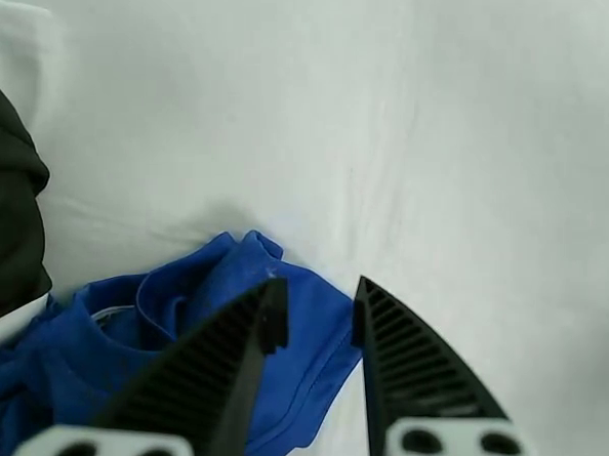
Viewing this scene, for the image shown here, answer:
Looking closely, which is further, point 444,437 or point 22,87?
point 22,87

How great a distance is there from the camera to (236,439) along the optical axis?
0.312 ft

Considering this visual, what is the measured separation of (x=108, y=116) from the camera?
237mm

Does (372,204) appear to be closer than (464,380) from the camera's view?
No

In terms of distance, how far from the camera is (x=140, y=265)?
0.246 m

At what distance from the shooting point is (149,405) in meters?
0.085

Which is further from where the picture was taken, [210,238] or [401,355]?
[210,238]

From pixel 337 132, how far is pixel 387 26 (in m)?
0.055

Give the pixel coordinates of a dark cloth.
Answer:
[7, 217]

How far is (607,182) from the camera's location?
0.736 feet

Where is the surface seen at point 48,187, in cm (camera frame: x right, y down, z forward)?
(-13.3, -2.1, 24.4)

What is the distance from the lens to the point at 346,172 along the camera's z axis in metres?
0.232

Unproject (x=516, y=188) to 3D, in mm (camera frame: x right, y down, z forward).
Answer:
(104, -20, 228)

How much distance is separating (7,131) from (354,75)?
16.0cm

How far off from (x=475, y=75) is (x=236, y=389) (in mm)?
192

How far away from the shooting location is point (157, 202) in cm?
24.1

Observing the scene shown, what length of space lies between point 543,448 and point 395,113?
0.192m

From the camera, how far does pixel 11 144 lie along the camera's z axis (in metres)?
0.206
